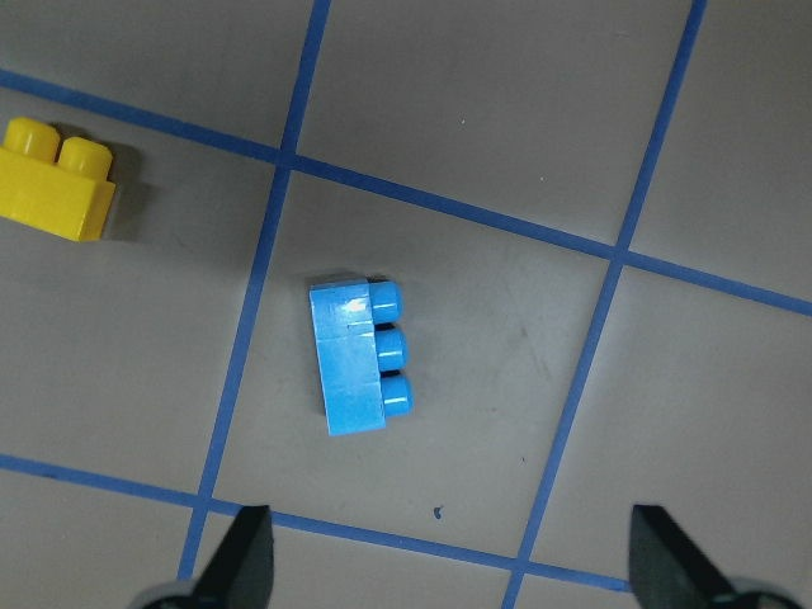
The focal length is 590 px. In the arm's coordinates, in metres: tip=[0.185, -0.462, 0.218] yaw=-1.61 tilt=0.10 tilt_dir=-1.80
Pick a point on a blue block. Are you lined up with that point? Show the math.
Blue block: at (357, 349)
Spot straight below the gripper: (398, 351)
Error right in the picture ≈ -0.027 m
Error up in the picture ≈ 0.004 m
Picture right, in the arm's axes = (cos(yaw), sin(yaw)) = (cos(-1.61), sin(-1.61)) = (-0.039, -0.999)
Picture up, in the arm's axes = (-sin(yaw), cos(yaw)) = (0.999, -0.039)
Move = error right · picture right + error up · picture up = -0.027 · (-0.039, -0.999) + 0.004 · (0.999, -0.039) = (0.005, 0.027) m
New position = tip + move = (0.185, -0.462) + (0.005, 0.027) = (0.190, -0.435) m
Distance to move = √(0.005² + 0.027²) = 0.027 m
Lined up (within 0.02 m)? 0.027 ≥ 0.02, so no
